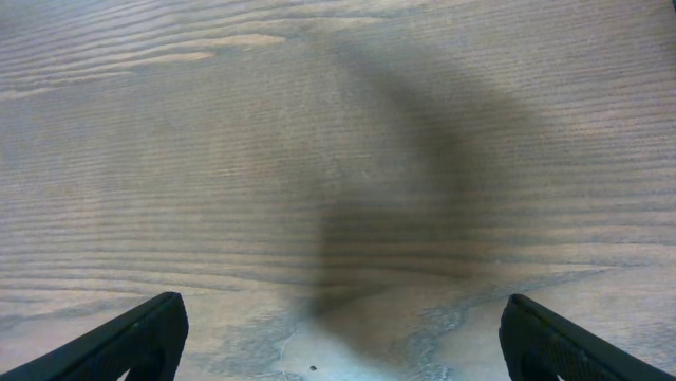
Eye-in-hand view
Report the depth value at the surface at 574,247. around 0.175m
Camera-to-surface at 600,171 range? around 0.183m
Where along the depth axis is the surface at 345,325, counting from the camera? around 0.189m
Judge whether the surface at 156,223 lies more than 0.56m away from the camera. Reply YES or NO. NO
